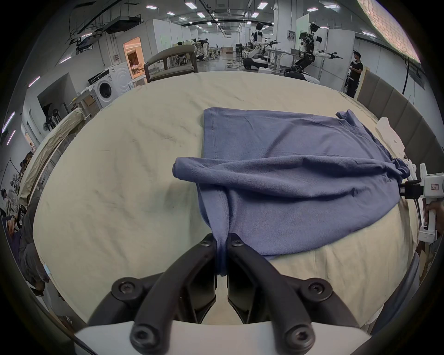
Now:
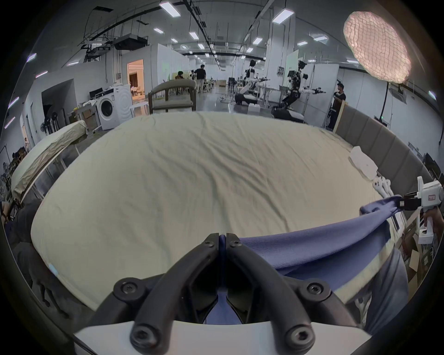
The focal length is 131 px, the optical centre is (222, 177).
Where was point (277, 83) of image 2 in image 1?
[288, 47]
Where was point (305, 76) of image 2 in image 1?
[319, 39]
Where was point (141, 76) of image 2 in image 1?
[140, 53]
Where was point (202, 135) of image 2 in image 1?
[194, 93]
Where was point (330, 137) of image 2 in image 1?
[353, 103]
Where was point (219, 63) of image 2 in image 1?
[224, 31]
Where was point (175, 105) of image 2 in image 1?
[175, 72]
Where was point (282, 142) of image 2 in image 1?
[297, 98]
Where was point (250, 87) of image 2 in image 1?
[259, 51]
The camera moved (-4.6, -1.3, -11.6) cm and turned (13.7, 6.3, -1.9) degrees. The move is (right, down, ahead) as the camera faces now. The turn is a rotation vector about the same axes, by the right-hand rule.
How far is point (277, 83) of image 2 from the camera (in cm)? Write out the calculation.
Match in image 1: (288, 47)
Lens distortion: too large to triangulate
Depth by eye ≈ 447.7 cm
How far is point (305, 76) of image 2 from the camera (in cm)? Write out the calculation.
Match in image 1: (319, 39)
Lens distortion: too large to triangulate
Depth by eye ≈ 166.4 cm
